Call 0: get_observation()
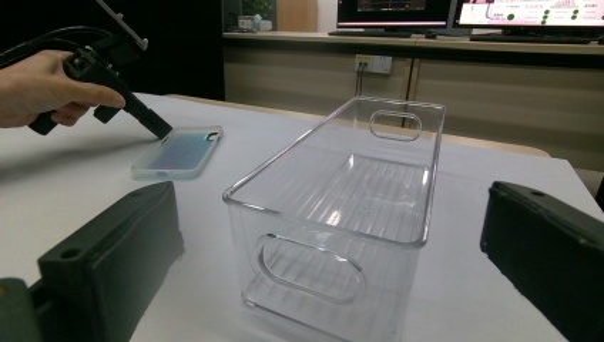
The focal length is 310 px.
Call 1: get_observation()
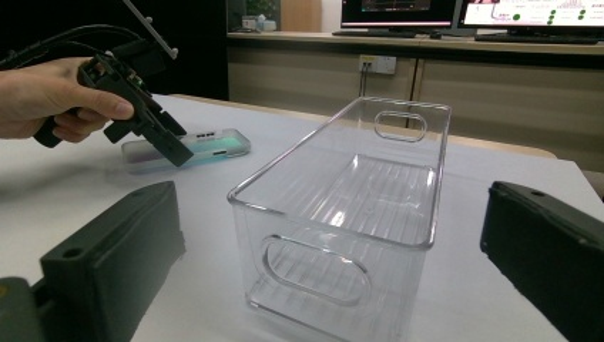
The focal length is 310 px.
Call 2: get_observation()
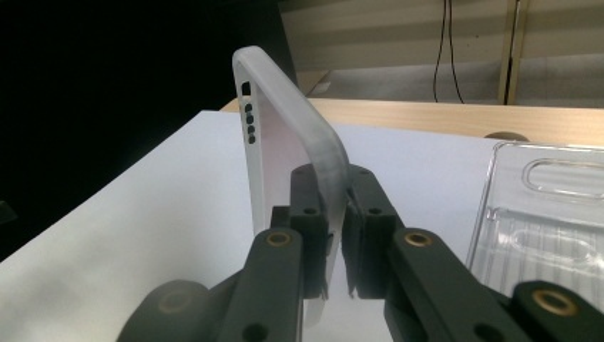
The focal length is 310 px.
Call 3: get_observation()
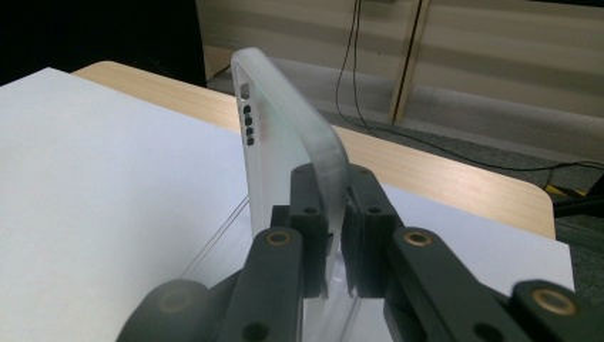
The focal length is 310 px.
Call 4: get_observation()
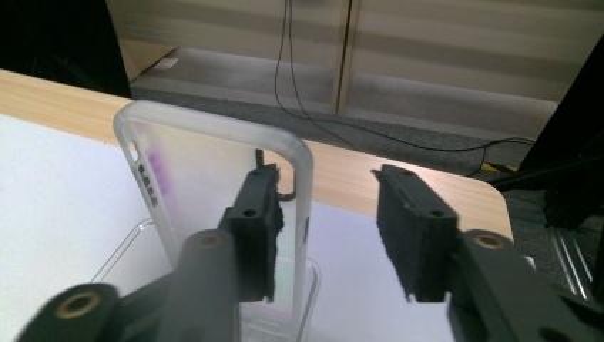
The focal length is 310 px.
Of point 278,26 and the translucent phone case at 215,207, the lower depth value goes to the translucent phone case at 215,207.
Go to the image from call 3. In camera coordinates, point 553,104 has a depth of 121.0 cm.
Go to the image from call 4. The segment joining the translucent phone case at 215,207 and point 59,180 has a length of 24.1 cm.
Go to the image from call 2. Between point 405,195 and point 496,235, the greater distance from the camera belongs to point 405,195.
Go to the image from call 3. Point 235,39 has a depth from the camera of 160.4 cm.
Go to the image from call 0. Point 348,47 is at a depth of 119.8 cm.
